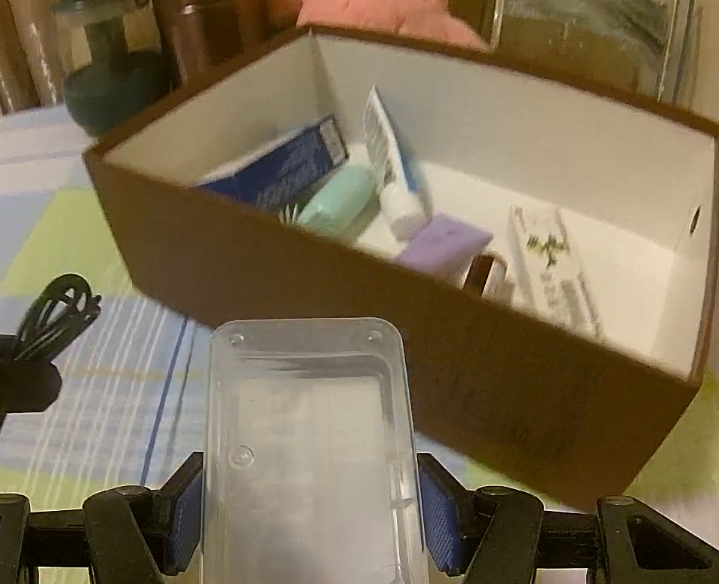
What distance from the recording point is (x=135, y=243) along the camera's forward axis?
335 millimetres

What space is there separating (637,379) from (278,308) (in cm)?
17.9

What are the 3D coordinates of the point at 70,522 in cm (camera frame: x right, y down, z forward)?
(-4.7, 3.8, 7.9)

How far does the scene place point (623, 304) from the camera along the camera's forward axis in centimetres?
36.2

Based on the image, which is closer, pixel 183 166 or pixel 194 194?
pixel 194 194

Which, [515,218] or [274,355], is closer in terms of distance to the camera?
[274,355]

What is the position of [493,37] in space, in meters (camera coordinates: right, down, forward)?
(0.146, -0.271, 0.545)

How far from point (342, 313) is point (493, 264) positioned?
13.7 centimetres

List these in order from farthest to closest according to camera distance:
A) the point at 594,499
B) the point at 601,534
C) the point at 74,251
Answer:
1. the point at 74,251
2. the point at 594,499
3. the point at 601,534

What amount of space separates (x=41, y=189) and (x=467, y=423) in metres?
0.466

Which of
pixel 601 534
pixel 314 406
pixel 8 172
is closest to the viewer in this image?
pixel 601 534

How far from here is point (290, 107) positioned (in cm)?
47.1

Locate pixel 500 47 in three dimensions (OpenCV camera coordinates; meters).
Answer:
(0.153, -0.261, 0.549)

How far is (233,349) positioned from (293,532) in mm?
56

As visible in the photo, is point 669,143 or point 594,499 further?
point 669,143

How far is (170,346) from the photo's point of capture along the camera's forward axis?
351mm

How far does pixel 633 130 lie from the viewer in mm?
359

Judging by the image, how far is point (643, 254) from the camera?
0.397m

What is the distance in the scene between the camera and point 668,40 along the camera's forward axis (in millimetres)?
463

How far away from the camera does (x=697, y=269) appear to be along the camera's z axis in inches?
10.39

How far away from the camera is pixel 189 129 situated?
0.377m

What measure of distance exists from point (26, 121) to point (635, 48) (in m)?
0.712

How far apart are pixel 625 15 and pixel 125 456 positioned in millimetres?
579
